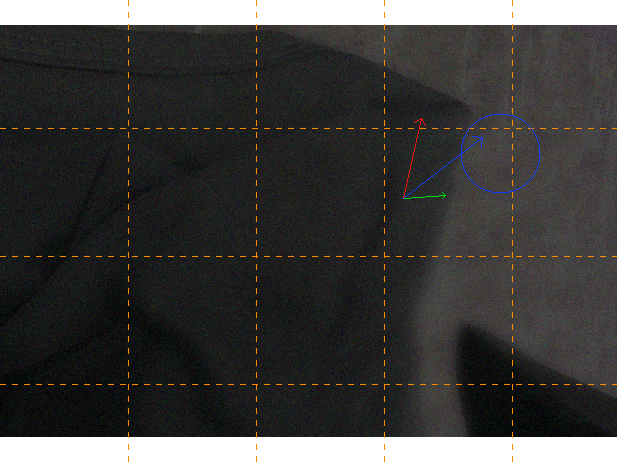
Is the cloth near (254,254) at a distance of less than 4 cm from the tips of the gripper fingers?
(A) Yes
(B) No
A

